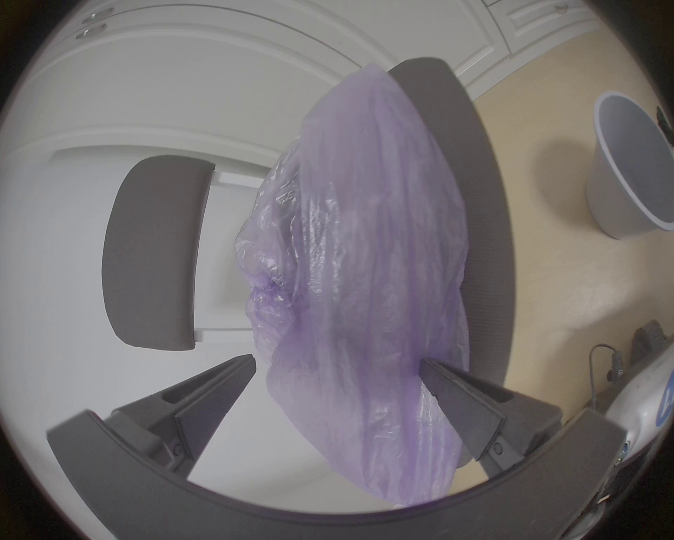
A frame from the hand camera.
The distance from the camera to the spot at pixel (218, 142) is 39.0 centimeters.
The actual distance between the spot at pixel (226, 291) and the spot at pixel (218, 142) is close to 45.7 centimeters.
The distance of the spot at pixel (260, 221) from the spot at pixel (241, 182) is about 21.4 centimeters.
